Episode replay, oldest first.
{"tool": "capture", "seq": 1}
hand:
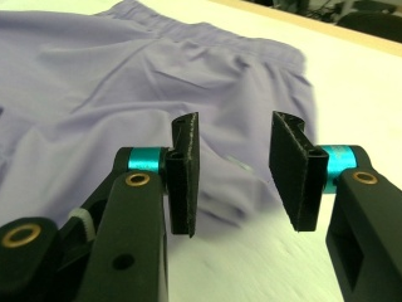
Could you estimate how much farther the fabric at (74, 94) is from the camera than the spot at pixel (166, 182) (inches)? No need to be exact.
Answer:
7 inches
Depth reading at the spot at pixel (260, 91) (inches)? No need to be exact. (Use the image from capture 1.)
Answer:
9 inches
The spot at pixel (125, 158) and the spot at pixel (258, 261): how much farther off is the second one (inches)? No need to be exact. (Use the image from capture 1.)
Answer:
3 inches
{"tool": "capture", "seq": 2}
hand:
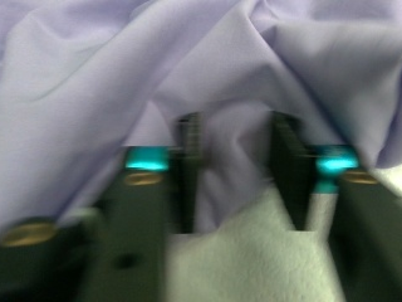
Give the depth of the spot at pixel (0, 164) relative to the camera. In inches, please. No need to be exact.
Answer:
4 inches
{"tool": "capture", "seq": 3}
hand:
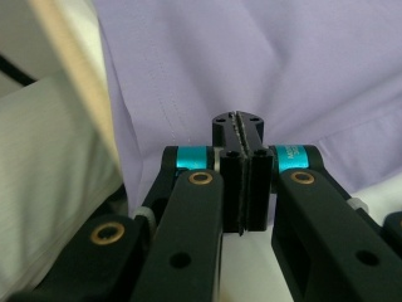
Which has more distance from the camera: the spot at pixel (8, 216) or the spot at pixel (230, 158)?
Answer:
The spot at pixel (8, 216)
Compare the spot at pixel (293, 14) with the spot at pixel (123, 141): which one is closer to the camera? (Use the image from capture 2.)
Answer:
The spot at pixel (123, 141)
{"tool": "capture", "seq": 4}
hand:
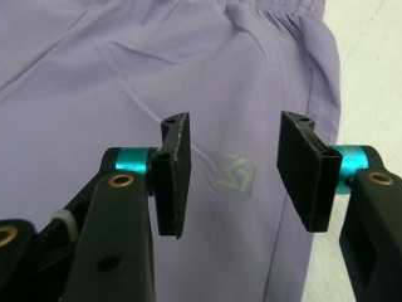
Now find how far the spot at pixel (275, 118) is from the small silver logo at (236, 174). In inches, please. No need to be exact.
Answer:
2 inches
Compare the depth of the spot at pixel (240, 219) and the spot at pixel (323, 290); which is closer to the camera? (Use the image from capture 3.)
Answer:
The spot at pixel (323, 290)
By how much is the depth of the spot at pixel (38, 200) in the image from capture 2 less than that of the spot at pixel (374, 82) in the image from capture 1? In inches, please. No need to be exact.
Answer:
7 inches
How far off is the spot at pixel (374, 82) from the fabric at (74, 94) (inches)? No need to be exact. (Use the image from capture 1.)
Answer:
12 inches
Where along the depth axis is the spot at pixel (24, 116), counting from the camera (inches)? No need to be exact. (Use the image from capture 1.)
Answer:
9 inches
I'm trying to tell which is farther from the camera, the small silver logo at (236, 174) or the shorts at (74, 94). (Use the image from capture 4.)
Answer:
The shorts
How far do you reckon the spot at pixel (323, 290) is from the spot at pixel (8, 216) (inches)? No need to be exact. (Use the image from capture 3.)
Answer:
12 inches
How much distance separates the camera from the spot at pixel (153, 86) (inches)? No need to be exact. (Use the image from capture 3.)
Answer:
6 inches
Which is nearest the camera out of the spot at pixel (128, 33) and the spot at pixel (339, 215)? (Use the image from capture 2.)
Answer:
The spot at pixel (339, 215)
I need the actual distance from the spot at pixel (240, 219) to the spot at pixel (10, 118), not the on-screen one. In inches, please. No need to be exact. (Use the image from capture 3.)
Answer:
12 inches
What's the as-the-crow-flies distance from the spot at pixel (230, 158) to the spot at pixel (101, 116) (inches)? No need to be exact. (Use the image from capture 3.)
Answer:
3 inches
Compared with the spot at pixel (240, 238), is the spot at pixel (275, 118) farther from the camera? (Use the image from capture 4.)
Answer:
Yes
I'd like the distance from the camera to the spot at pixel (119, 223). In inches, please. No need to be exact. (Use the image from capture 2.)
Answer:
2 inches
